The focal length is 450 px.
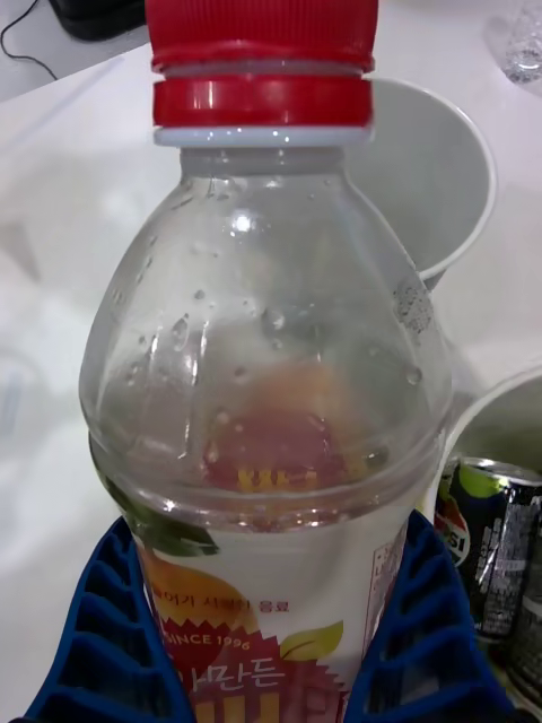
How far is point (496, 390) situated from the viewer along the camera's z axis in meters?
0.258

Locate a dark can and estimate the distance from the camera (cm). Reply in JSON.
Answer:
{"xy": [499, 556], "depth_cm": 27.0}

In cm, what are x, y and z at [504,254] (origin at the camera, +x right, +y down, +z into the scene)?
(29.5, -13.7, 54.6)

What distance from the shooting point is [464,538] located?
27.9cm

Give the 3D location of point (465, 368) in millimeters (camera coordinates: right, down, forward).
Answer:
(226, 4, 501)

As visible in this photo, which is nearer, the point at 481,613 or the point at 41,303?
the point at 481,613

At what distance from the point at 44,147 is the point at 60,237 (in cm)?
17.8

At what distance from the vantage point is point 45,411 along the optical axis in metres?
0.522

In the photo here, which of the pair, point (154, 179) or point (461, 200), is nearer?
point (461, 200)

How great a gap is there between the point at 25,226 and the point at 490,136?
666 millimetres

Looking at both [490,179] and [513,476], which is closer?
[513,476]

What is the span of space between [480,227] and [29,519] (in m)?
0.512

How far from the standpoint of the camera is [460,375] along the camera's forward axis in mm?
499

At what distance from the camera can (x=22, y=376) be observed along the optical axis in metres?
0.541

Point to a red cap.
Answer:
(263, 67)

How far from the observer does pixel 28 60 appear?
1892 millimetres

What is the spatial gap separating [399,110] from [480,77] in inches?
16.43

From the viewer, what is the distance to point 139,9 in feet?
6.716

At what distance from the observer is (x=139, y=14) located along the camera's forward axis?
205.8cm
